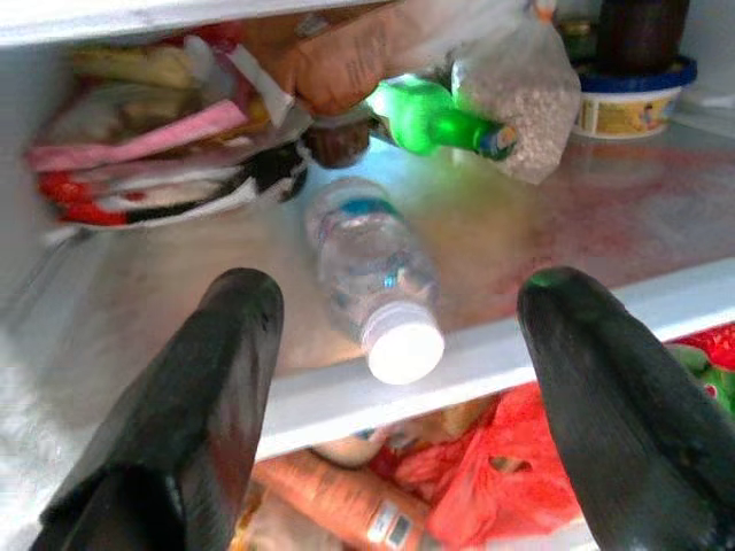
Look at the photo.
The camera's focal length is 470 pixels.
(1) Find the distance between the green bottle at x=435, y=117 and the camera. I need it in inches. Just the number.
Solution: 16.1
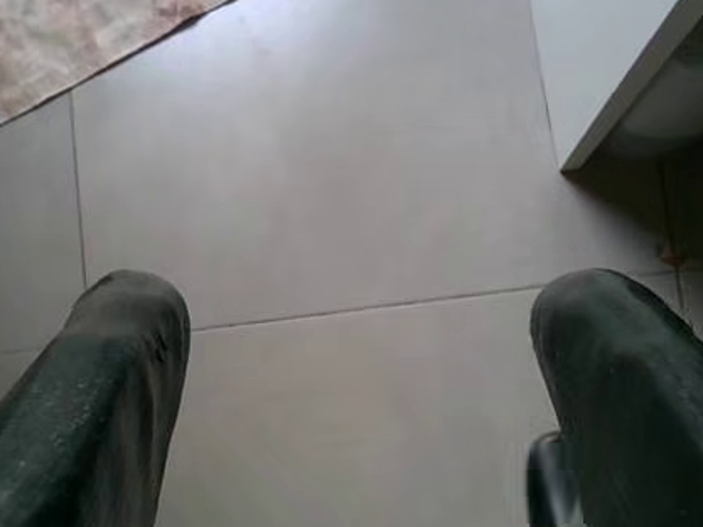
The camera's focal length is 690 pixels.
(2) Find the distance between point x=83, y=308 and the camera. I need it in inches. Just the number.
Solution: 3.2
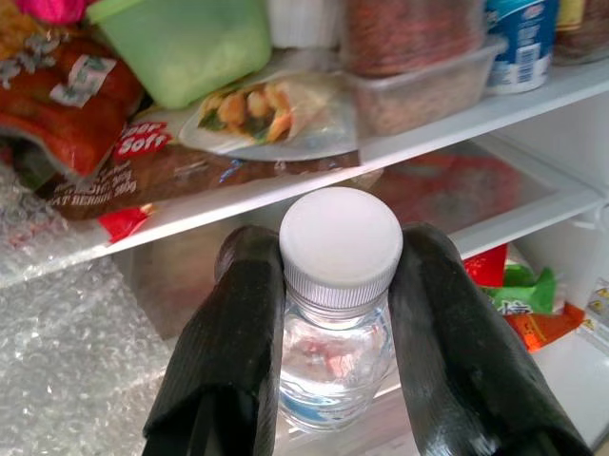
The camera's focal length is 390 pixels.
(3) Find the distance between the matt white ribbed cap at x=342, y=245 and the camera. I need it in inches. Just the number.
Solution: 3.5
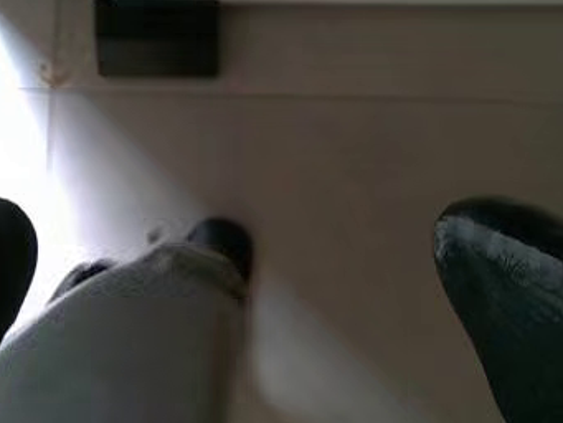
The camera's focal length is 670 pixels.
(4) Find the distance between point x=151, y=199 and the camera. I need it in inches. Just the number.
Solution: 23.9
